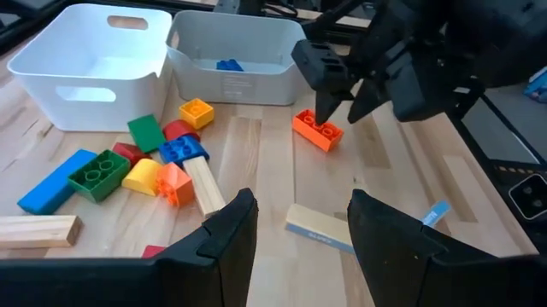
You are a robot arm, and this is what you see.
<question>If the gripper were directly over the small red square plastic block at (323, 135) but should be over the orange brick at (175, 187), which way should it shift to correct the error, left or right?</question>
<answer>left</answer>
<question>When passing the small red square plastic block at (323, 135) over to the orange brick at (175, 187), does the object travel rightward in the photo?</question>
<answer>no</answer>
